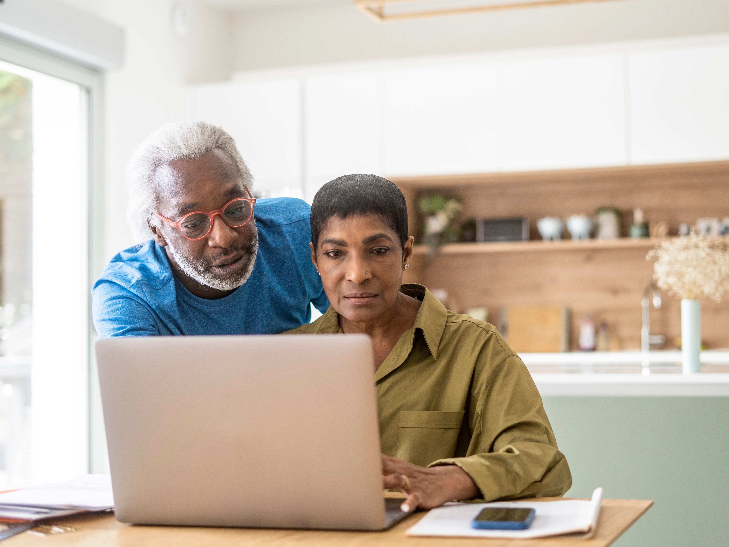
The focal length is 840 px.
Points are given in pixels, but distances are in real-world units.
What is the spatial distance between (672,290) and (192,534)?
97.1 inches

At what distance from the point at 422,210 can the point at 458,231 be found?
0.76 feet

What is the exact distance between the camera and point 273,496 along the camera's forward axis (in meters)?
1.04

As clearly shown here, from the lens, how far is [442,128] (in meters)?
4.29

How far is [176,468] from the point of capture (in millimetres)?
1069

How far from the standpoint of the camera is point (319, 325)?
1.60 metres

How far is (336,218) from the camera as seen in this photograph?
1.44 meters

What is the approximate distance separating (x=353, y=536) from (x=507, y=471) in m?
0.28

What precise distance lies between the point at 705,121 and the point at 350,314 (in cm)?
307

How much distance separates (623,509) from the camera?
44.9 inches

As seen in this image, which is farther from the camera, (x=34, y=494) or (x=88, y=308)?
(x=88, y=308)

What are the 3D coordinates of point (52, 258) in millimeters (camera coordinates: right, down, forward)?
(-1377, -65, 3751)

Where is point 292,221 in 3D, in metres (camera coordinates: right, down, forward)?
(-0.17, -0.12, 2.01)

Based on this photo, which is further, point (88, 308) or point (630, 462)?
point (88, 308)

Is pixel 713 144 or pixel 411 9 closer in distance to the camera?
pixel 713 144

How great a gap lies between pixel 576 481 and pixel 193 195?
1.78 meters

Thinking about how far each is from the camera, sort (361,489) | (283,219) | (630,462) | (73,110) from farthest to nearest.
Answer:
(73,110), (630,462), (283,219), (361,489)

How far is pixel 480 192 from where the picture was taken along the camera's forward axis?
4.75 metres

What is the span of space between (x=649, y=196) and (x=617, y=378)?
191cm

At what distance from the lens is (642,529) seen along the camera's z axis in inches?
110

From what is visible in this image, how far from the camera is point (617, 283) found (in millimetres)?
4524

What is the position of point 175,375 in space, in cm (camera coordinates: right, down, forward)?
(-23, 13, 105)

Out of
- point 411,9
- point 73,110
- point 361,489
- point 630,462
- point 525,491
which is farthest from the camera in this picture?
point 411,9
